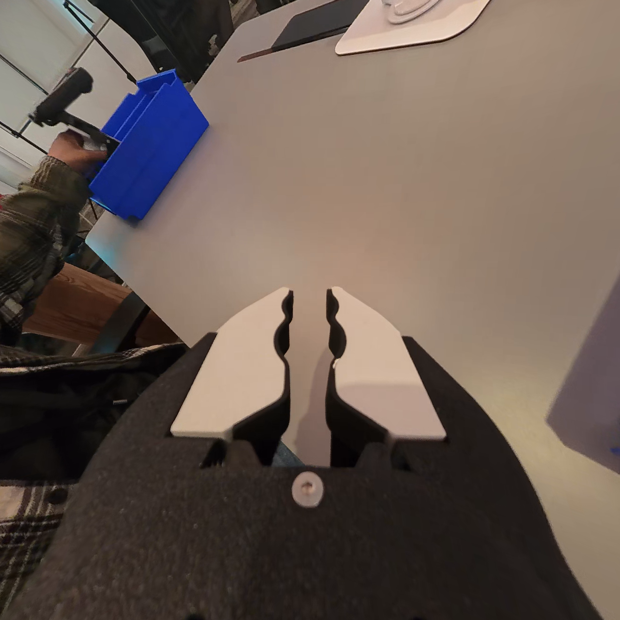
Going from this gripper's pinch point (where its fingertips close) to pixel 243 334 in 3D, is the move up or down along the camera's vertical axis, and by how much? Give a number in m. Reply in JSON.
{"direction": "down", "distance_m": 0.018}

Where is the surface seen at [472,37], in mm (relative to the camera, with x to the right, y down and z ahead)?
(195, -326, 311)

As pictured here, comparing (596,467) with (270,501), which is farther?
(596,467)

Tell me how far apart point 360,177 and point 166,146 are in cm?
45.6

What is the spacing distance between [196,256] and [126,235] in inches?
11.21

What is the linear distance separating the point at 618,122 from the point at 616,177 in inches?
2.15

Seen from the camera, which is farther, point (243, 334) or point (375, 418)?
point (243, 334)

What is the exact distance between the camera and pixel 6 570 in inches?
7.72

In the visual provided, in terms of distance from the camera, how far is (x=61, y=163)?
485mm

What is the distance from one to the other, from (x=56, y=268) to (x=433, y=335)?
26.78 inches

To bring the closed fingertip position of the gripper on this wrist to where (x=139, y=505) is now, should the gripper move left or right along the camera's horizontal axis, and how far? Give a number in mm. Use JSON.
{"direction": "left", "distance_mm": 31}

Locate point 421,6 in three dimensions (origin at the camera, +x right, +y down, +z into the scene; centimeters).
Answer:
(15.6, -42.6, 36.5)

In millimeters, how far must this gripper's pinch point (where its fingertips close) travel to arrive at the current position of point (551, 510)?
184

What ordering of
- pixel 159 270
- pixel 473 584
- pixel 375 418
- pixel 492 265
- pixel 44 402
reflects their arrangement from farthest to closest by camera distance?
pixel 159 270
pixel 44 402
pixel 492 265
pixel 375 418
pixel 473 584

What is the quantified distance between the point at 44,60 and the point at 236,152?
5.068 metres

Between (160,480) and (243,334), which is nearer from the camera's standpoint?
(160,480)

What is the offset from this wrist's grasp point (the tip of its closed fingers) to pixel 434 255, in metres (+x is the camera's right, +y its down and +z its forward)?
(0.112, -0.039, 0.091)

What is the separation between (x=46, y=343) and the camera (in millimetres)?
2138

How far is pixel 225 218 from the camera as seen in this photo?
0.413 meters

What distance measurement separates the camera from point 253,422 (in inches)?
2.58

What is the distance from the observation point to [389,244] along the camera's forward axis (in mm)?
260

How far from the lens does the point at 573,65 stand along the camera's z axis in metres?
0.240

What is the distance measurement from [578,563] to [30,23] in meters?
5.739

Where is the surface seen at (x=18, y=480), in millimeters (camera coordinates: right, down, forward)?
(-260, 152, 232)

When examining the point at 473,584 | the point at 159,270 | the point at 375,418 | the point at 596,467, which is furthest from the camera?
the point at 159,270

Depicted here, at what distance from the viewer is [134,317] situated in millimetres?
527

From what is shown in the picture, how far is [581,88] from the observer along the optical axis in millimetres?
229
